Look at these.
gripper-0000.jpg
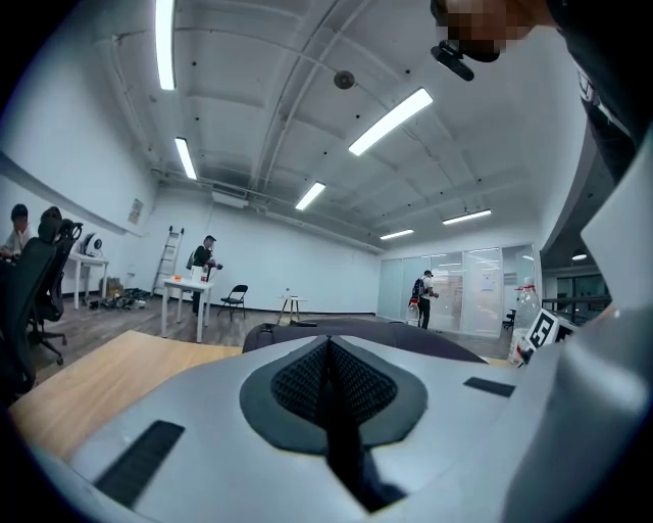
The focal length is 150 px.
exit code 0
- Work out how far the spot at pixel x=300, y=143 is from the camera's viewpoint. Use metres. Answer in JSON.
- {"estimate_m": 2.63}
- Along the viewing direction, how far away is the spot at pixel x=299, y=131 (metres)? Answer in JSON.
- {"estimate_m": 2.34}
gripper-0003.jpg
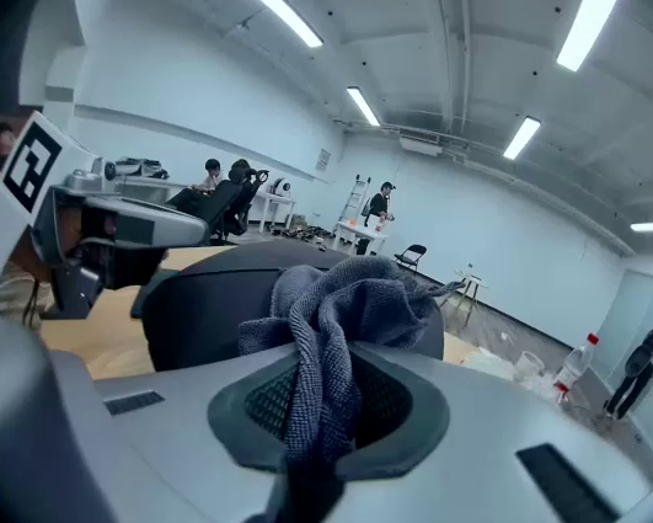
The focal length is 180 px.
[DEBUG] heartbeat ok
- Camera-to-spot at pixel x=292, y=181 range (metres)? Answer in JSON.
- {"estimate_m": 4.19}
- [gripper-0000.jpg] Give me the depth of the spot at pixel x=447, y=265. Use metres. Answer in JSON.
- {"estimate_m": 4.20}
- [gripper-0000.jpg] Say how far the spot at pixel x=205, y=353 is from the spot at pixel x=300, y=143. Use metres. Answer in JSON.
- {"estimate_m": 3.51}
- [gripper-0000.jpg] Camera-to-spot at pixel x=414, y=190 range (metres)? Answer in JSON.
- {"estimate_m": 3.61}
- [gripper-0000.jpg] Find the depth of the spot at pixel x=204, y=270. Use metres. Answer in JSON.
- {"estimate_m": 2.03}
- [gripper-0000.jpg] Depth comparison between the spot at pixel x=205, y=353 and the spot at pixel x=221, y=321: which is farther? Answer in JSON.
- {"estimate": "spot at pixel x=221, y=321"}
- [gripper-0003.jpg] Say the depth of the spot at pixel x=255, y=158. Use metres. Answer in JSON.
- {"estimate_m": 3.22}
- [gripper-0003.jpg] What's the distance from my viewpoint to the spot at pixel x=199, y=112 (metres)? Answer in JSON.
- {"estimate_m": 2.03}
